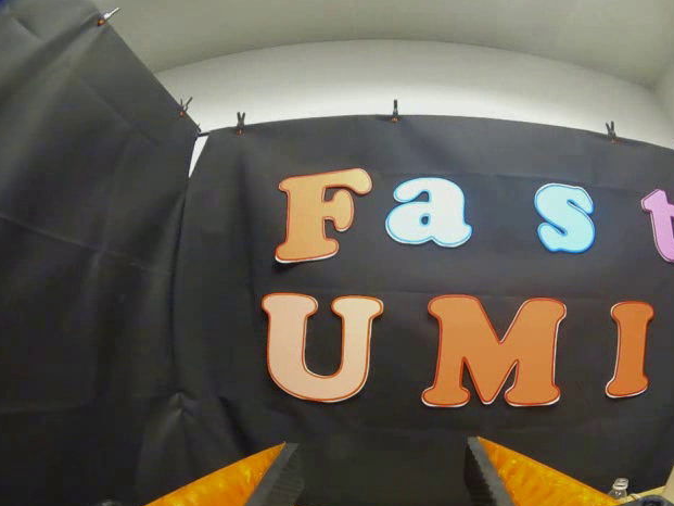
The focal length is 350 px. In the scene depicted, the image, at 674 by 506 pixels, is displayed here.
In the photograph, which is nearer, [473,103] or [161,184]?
[161,184]

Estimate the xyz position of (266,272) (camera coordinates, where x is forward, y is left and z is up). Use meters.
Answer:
(0.894, 0.185, -0.054)

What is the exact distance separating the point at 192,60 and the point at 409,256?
3539 mm

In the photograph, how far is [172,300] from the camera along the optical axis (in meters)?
0.83

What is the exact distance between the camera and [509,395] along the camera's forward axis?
67.1cm

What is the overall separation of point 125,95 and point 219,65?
2.48 meters

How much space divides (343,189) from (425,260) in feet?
1.00

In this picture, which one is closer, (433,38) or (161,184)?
(161,184)

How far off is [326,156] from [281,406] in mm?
776

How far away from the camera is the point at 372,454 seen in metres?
0.71

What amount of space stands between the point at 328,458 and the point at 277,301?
0.48 meters

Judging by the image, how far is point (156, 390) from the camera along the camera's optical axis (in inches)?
26.40

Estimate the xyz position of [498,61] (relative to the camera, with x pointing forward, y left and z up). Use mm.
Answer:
(2066, -1158, 1717)

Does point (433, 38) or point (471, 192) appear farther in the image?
point (433, 38)

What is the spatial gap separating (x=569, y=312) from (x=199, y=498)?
84.7cm

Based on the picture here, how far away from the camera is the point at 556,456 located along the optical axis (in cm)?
57.9

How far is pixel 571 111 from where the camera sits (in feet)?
6.11

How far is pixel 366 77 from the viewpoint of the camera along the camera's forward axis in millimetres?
2207

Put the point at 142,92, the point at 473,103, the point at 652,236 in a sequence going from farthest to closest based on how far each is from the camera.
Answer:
1. the point at 473,103
2. the point at 142,92
3. the point at 652,236

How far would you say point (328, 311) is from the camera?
815 mm

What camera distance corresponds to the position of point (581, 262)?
27.46 inches

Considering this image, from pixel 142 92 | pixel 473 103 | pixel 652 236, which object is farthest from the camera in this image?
pixel 473 103

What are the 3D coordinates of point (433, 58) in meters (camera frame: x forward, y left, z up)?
(2.162, -0.663, 1.695)
